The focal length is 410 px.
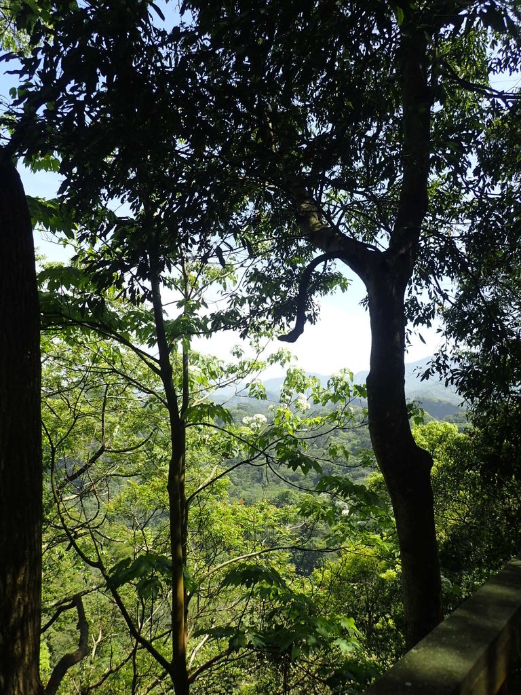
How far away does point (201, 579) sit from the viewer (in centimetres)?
371

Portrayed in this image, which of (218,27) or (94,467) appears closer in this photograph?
(218,27)

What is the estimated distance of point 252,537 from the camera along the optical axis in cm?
859

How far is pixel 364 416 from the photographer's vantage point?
3863mm

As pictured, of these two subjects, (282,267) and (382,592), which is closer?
(282,267)

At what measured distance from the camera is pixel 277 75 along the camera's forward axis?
2617 mm

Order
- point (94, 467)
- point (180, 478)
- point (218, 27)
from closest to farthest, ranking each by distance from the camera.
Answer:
1. point (218, 27)
2. point (180, 478)
3. point (94, 467)

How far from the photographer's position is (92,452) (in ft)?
24.3

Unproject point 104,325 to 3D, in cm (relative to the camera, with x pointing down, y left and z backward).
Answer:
(-17, 117, -307)

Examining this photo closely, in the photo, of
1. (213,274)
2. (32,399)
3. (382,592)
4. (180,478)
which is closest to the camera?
(32,399)

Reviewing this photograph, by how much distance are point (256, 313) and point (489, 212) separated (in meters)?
2.59

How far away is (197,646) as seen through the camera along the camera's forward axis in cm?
418

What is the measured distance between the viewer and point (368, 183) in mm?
3064

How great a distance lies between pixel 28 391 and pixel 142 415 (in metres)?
5.34

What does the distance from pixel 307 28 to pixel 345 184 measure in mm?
941

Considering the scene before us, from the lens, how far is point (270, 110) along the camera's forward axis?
3.21 metres

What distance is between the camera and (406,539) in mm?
2678

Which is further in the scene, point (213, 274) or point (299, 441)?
point (213, 274)

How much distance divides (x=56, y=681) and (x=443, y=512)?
968 cm

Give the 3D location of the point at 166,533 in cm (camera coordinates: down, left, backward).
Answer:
(349, 176, -771)

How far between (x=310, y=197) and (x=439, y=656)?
3.01 meters

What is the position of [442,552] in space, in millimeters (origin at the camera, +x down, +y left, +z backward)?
(5711, -5086, -11469)

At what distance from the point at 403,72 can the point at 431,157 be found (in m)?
0.53
